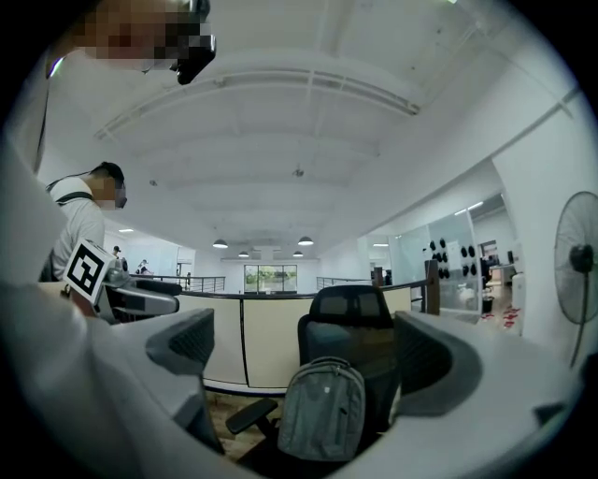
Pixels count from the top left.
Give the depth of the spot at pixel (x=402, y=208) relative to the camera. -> 2.09 metres
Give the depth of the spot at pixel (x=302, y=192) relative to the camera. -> 4.06 metres
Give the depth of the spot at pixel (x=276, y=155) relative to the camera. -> 2.72 metres
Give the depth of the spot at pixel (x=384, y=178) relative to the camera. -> 2.42 metres
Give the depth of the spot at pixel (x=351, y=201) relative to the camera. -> 3.78 metres
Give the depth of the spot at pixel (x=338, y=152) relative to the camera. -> 2.57 metres
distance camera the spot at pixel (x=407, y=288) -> 1.33 metres
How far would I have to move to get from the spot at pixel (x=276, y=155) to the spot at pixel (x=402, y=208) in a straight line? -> 2.66 metres
